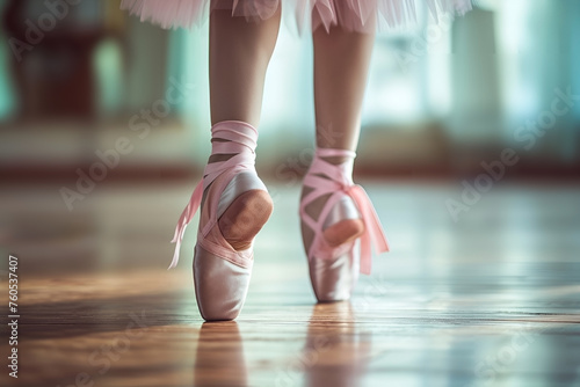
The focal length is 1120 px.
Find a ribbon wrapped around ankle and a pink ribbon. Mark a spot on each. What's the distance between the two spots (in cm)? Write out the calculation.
Ribbon wrapped around ankle: at (238, 161), depth ≈ 139.8 cm
Pink ribbon: at (369, 228), depth ≈ 158.6 cm
Offset in the image plane ≈ 19.8 cm
Depth offset = 158.6 - 139.8 = 18.8 cm
Distance = √(offset in the image plane² + depth offset²) = √(19.8² + 18.8²) = 27.3 cm
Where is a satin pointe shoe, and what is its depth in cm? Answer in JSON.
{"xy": [225, 220], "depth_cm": 135.0}
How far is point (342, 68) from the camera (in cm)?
159.0
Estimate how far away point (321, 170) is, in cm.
160.2
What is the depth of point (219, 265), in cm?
136.6
